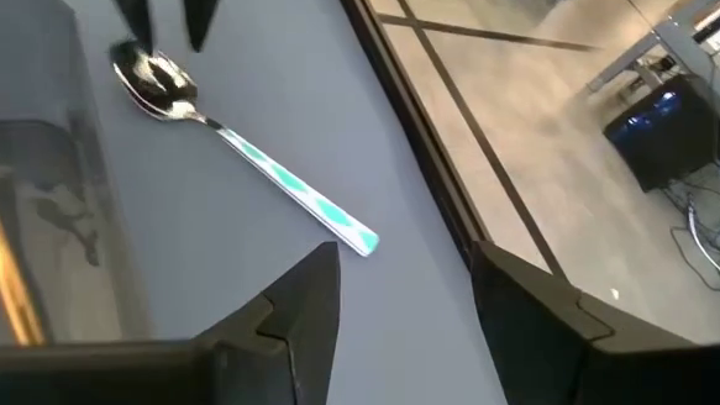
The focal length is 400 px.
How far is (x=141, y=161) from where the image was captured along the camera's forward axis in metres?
0.23

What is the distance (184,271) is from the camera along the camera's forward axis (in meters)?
0.22

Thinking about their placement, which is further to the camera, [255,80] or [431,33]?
[431,33]

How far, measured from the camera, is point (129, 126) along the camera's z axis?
24.2 centimetres

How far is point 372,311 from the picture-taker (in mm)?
250

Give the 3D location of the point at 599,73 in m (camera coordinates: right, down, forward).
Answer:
(1.606, -0.866, 2.655)

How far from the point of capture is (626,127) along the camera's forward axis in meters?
2.31

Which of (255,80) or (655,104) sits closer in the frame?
(255,80)

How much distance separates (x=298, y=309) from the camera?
6.9 centimetres

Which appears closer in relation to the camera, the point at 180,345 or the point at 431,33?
the point at 180,345

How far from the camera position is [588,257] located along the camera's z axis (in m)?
1.73

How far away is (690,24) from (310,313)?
3.15 m

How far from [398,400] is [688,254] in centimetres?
254.2

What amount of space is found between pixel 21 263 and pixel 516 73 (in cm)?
246.2

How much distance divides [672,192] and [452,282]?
2.69 meters

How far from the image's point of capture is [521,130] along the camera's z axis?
2.00m

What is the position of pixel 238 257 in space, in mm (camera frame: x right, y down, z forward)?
(-69, 31, 231)

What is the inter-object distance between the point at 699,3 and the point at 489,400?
9.867ft

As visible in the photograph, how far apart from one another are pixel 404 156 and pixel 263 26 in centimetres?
16.0

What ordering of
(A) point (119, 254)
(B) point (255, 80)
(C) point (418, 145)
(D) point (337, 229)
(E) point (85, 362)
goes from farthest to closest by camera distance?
(C) point (418, 145) → (B) point (255, 80) → (D) point (337, 229) → (A) point (119, 254) → (E) point (85, 362)

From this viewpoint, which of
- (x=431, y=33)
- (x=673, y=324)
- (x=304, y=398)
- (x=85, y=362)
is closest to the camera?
(x=85, y=362)

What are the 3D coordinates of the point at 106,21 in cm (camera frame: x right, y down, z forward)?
(-17.3, -12.3, 27.2)

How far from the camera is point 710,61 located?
7.099 feet
